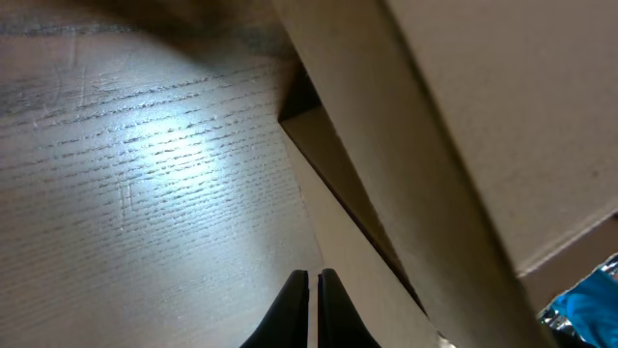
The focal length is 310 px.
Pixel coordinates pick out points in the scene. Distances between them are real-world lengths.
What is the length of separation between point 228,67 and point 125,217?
75 mm

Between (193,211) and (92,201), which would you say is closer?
(92,201)

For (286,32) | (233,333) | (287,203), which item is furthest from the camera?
(233,333)

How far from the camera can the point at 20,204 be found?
10.6cm

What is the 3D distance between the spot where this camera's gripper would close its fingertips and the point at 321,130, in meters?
0.058

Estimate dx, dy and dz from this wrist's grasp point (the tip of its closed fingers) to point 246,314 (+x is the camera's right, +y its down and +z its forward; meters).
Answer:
(-0.045, 0.067, 0.129)

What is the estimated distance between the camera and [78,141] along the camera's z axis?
4.04 inches

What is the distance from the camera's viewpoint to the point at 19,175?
100mm

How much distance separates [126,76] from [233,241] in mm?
99

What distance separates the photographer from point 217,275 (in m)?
0.182

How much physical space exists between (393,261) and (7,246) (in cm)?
13.5

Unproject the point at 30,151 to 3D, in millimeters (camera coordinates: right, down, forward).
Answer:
(-88, -7, 98)

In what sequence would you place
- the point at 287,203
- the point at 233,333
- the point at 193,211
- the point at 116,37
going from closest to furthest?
the point at 116,37, the point at 193,211, the point at 287,203, the point at 233,333

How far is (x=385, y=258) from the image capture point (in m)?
0.084

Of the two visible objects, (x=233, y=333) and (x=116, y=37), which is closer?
(x=116, y=37)

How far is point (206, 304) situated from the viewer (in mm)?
193

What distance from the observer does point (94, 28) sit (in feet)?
0.285

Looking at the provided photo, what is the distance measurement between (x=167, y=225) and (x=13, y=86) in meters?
0.075

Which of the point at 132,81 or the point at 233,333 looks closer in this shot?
the point at 132,81

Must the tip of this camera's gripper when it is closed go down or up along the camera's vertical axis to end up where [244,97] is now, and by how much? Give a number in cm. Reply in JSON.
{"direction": "up", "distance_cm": 6.4}

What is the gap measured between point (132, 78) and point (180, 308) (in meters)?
0.139

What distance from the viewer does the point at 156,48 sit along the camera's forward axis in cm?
9.7

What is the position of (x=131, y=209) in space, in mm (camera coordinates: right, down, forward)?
(-73, 14, 128)

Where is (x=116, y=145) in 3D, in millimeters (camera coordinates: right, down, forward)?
(-68, -10, 109)

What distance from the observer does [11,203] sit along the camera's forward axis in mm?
104

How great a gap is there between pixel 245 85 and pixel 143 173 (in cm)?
5.2
